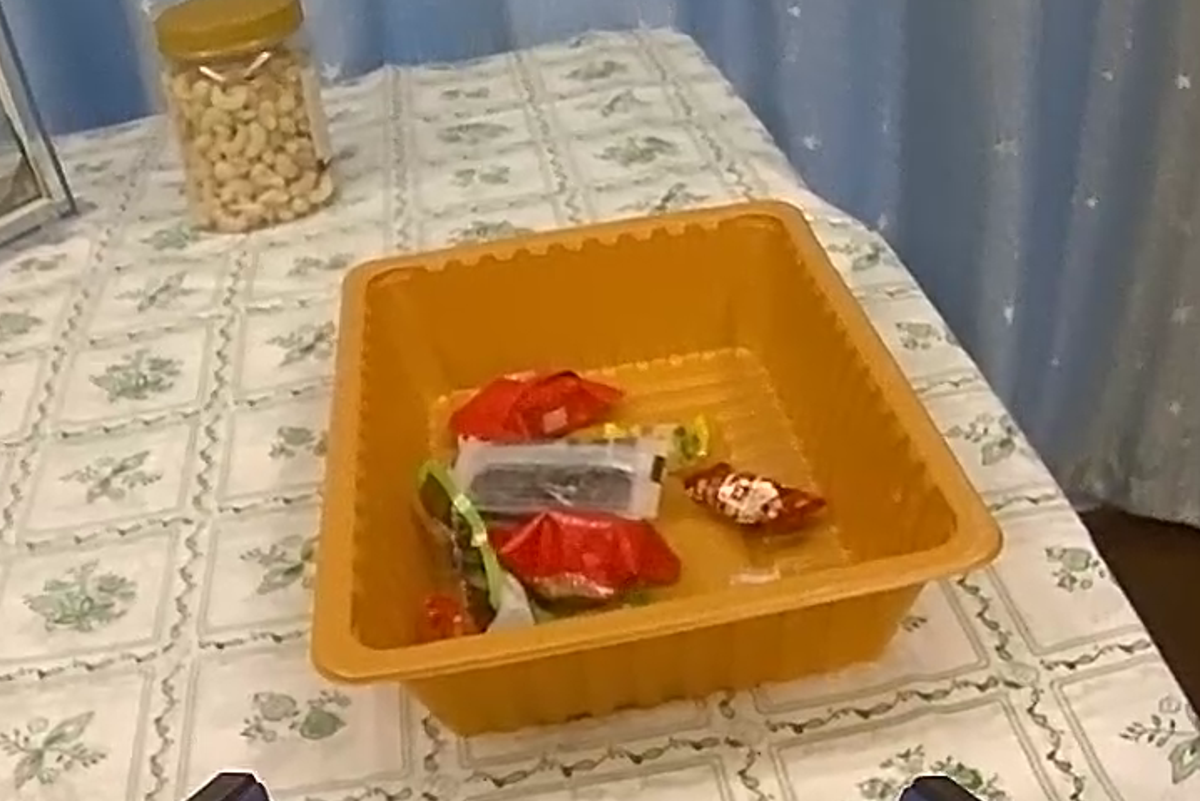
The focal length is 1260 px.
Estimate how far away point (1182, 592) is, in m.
1.458
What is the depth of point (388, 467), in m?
0.483
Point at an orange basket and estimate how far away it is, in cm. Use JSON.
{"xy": [721, 310], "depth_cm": 58.6}
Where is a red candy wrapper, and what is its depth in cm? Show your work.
Position in the image: (525, 407)
Edges: (451, 415), (621, 398)
Apparent size = √((621 - 451)² + (415 - 398)²) = 171 px
Actual size ≈ 7.5 cm
Distance from the camera = focal length × actual size / apparent size = 1260 × 7.5 / 171 = 55.3 cm
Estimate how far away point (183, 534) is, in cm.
52.7
